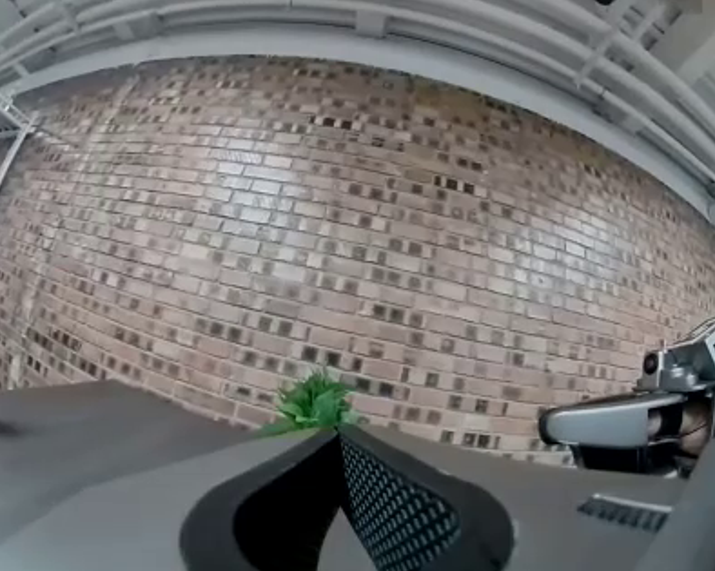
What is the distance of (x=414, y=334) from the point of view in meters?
0.882

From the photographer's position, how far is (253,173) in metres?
0.960

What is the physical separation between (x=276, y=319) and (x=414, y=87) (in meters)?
1.187

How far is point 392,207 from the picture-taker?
0.965m

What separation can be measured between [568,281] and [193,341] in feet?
4.687

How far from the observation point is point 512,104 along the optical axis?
1.129 m

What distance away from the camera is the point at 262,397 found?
2.661 ft

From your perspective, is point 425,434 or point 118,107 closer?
point 425,434

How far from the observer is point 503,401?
855 millimetres

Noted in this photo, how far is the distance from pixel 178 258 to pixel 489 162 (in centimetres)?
128.5

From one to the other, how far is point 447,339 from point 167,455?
857 millimetres

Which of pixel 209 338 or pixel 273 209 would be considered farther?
pixel 273 209

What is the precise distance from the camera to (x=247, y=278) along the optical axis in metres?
0.882

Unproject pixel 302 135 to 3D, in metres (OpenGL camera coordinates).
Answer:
(-0.219, 0.610, -1.006)

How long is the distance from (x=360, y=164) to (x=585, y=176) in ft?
3.647

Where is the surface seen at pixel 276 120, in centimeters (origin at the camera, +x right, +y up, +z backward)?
(-33.4, 69.7, -101.6)

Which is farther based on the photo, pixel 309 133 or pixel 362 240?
pixel 309 133

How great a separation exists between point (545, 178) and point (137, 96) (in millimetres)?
2072

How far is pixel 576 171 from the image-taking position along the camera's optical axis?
1.076 metres

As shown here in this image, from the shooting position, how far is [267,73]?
1.074m

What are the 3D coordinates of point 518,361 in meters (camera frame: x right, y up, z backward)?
(0.572, -0.271, -0.885)
